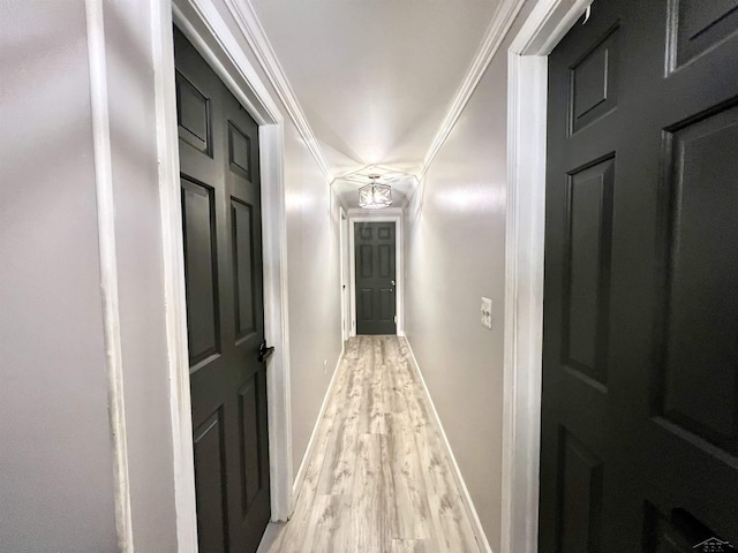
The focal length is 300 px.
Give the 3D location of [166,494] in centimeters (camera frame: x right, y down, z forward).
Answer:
(-48, 52, 70)

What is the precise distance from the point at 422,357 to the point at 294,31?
115 inches

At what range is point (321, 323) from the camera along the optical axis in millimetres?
2623

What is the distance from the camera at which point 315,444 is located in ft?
7.14

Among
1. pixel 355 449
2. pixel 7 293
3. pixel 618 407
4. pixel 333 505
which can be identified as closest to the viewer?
pixel 7 293

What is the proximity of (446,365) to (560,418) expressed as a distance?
120cm

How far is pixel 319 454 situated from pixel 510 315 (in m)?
1.74

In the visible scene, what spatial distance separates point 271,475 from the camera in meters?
1.52

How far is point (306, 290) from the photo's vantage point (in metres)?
2.06

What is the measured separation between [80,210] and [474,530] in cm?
195

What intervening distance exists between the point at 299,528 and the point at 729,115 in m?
2.08

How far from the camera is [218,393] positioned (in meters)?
1.05

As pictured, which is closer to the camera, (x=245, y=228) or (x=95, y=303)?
(x=95, y=303)

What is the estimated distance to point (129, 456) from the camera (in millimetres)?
581

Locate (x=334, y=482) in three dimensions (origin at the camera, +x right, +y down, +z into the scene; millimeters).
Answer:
(-209, 1263, 1815)

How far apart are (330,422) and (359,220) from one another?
352cm

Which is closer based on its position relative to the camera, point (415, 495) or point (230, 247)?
point (230, 247)

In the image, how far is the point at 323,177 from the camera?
109 inches

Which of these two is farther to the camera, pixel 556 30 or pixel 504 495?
pixel 504 495

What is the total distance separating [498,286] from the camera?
1182 mm

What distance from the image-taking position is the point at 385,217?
5.14 metres

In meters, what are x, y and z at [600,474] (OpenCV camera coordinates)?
(0.59, 0.51, 0.76)

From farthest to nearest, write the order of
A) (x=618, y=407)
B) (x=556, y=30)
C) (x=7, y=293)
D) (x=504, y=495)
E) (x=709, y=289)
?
(x=504, y=495), (x=556, y=30), (x=618, y=407), (x=709, y=289), (x=7, y=293)
